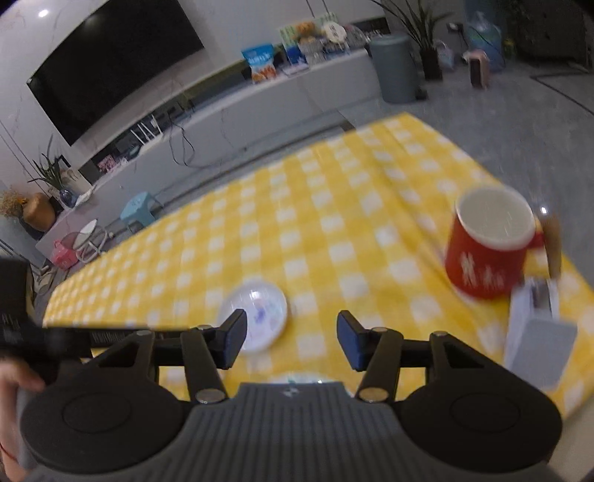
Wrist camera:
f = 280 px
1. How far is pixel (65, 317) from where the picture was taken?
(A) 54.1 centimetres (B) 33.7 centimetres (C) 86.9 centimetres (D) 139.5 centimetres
A
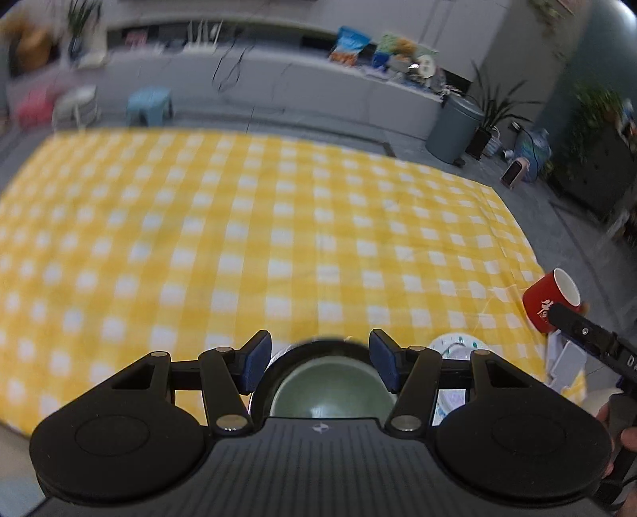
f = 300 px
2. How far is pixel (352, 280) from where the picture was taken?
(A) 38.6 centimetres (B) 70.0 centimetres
A
